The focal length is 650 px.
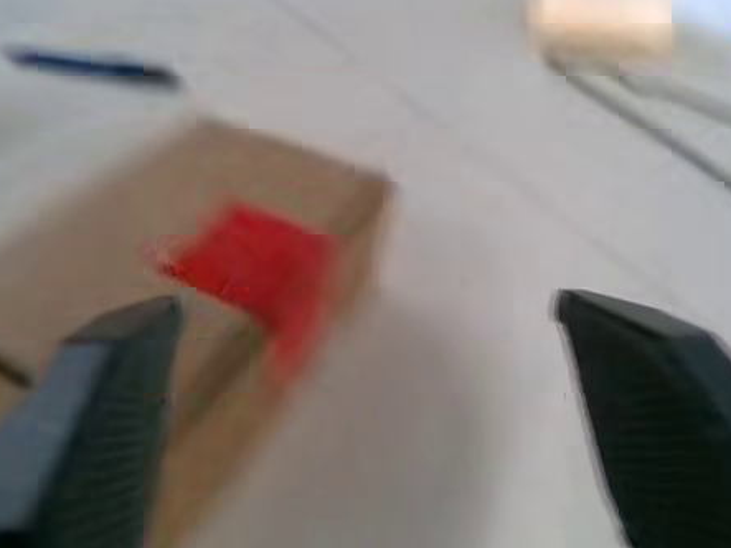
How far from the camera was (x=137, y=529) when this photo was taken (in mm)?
76

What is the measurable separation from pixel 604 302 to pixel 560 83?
40.9 centimetres

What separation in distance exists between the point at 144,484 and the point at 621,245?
0.943 ft

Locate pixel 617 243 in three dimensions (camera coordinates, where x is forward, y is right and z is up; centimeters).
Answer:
(32.1, 12.3, 1.5)

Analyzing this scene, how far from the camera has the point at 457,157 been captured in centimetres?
37.1

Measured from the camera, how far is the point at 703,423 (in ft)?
0.223

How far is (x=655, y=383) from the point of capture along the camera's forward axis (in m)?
0.076

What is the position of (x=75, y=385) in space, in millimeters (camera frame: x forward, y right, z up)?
(68, -31, -12)

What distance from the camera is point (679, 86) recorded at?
473 millimetres

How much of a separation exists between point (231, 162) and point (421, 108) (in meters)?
0.212

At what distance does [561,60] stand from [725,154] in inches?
5.81

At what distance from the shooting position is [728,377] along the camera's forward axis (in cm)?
7.1

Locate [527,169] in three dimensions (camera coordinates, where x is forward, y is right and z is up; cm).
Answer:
(36.8, 9.0, 5.9)

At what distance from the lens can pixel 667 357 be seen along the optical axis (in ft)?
0.248

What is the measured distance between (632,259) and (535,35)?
287 millimetres

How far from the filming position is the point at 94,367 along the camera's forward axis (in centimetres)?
7.1

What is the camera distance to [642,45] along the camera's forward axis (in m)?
0.528
